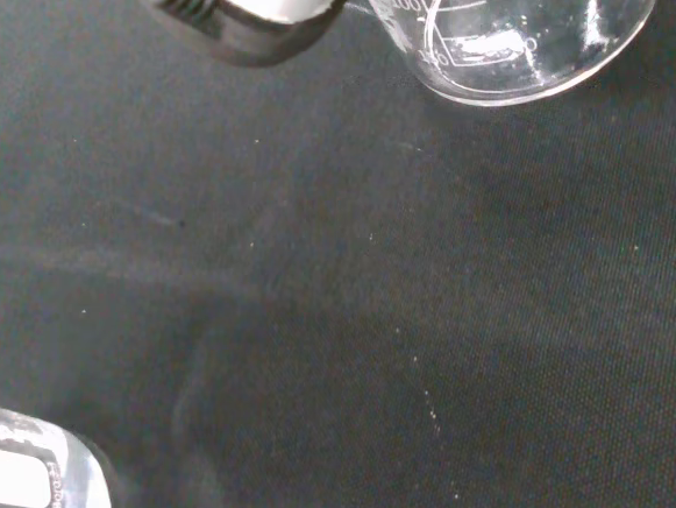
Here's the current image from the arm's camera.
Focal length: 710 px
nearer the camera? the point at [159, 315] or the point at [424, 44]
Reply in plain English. The nearer one is the point at [424, 44].
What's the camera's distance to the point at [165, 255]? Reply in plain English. It's 20.7 centimetres away.
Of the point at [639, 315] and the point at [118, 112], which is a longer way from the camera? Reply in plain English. It's the point at [118, 112].
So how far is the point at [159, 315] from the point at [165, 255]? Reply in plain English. Estimated: 1.9 centimetres.
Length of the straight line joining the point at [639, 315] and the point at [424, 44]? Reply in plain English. They're about 7.4 centimetres apart.
